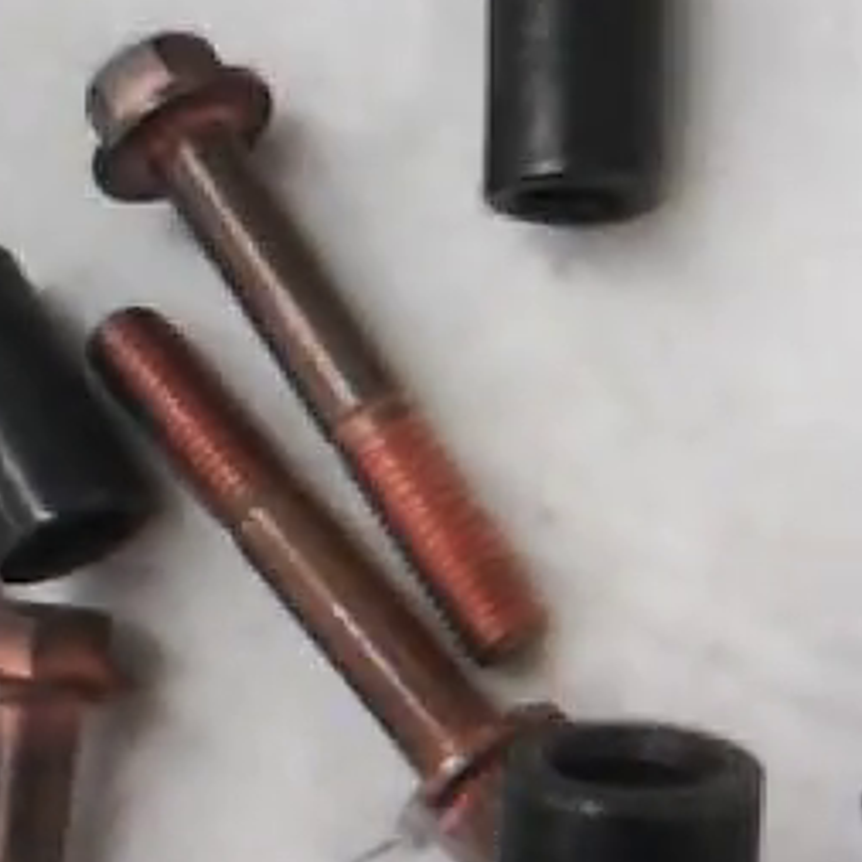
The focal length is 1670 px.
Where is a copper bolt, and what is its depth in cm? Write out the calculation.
Position in the image: (175, 114)
Opposite edges: (120, 56), (527, 572)
Size in pixels = sqrt((527 - 120)**2 + (572 - 56)**2) = 657 px
Physical size ~ 7.6 cm
Depth = focal length * physical size / size in pixels = 1670 * 7.6 / 657 = 19.3 cm
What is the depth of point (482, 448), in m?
0.19
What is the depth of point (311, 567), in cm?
18.9
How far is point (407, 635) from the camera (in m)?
0.19
